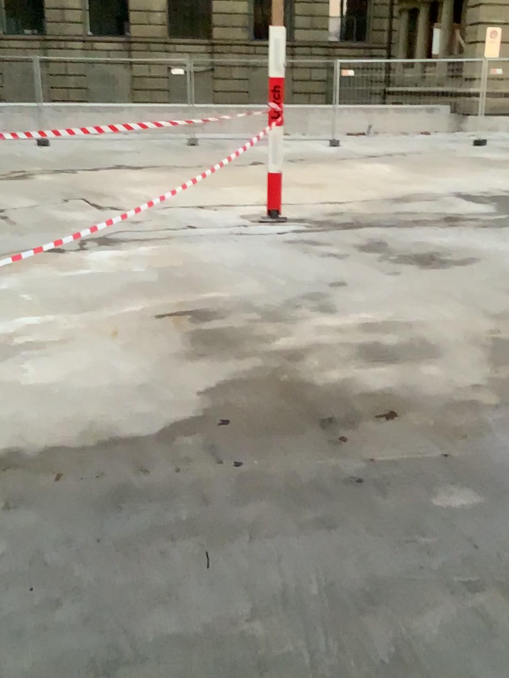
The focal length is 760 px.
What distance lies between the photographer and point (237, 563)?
7.99 feet

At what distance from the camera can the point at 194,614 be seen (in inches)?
87.1

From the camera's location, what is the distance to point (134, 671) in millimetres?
1994

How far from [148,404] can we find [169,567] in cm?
132

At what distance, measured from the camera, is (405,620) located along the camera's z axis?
214cm

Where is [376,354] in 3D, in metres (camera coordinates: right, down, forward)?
(0.69, 0.09, 4.23)

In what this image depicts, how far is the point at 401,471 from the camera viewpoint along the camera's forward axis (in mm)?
2968

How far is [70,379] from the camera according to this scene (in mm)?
3987

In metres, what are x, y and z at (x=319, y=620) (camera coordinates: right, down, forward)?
(0.19, 0.81, 2.15)

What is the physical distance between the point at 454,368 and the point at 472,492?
1.32 meters

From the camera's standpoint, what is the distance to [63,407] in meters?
3.65

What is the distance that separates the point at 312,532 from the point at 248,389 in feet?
4.23

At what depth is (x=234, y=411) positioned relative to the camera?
356 cm

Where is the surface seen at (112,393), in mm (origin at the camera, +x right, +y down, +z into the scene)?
(-704, 273, 3797)

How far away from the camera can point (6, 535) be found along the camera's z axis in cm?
263
